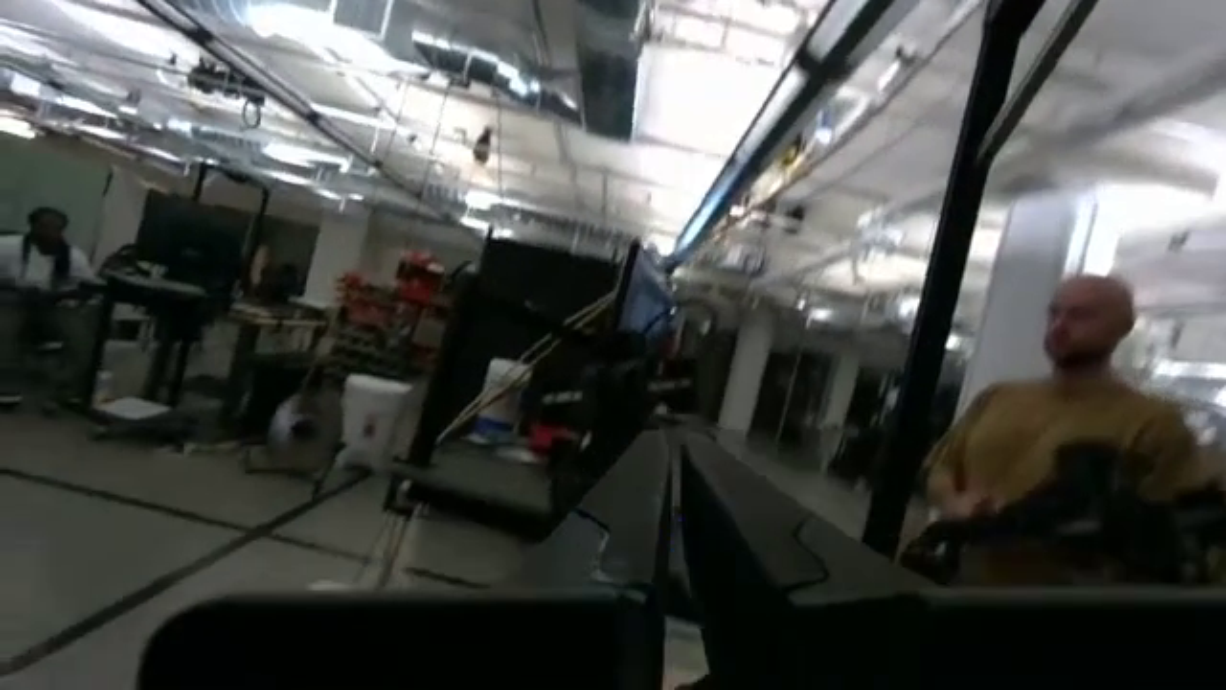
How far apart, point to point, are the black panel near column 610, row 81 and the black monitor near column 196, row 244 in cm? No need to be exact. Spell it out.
two hundred sixty-two centimetres
